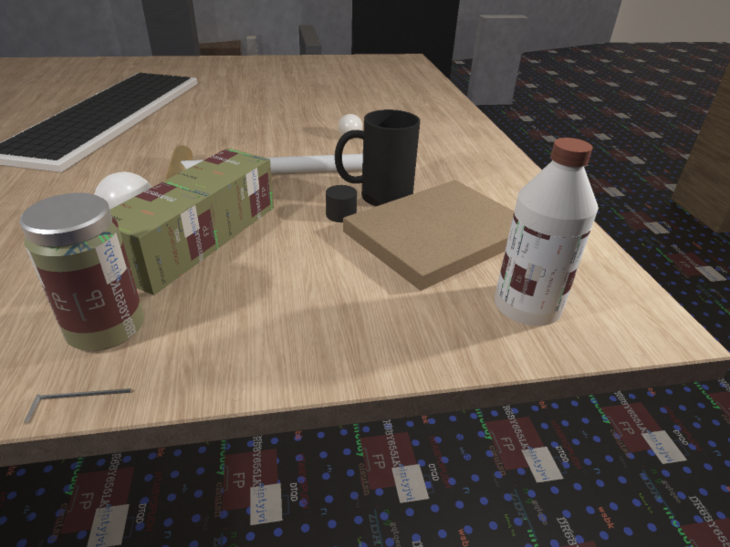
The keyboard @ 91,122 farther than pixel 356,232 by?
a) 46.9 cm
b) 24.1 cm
b
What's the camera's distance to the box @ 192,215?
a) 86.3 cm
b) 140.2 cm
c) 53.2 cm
c
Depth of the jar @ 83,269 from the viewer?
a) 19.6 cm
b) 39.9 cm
b
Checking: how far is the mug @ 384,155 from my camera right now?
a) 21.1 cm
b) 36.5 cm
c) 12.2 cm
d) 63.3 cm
d
